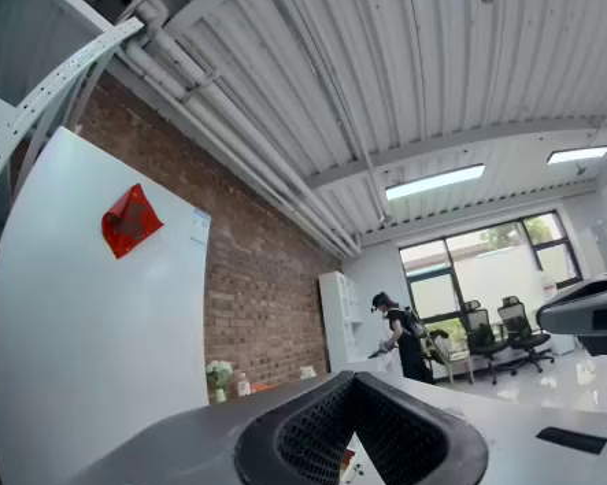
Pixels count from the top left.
farther from camera (the spot at pixel (248, 132) vs the spot at pixel (528, 236)): the spot at pixel (528, 236)
farther from camera (the spot at pixel (414, 173) vs the spot at pixel (258, 226)): the spot at pixel (414, 173)
farther from camera (the spot at pixel (184, 106) vs the spot at pixel (477, 240)): the spot at pixel (477, 240)
range to the spot at pixel (533, 219): 2.6m
the spot at pixel (248, 132)–the spot at pixel (528, 236) distance: 4.9m
the spot at pixel (184, 106) / the spot at pixel (477, 240) distance: 4.6m
